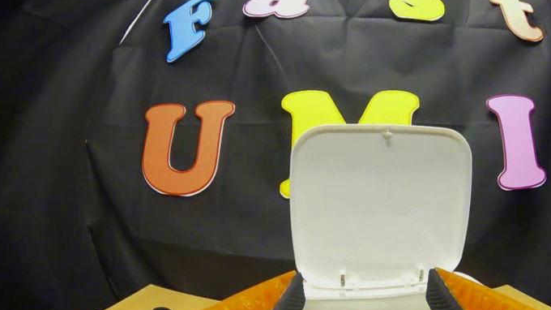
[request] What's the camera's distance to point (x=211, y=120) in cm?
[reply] 69.5
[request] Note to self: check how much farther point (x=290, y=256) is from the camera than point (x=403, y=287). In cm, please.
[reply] 35.8
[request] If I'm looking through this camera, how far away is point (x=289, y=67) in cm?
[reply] 66.7
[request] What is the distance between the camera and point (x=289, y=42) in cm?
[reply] 67.5
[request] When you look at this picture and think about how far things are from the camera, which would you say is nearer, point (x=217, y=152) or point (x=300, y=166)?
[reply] point (x=300, y=166)
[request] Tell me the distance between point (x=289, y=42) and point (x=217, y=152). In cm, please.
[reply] 38.8
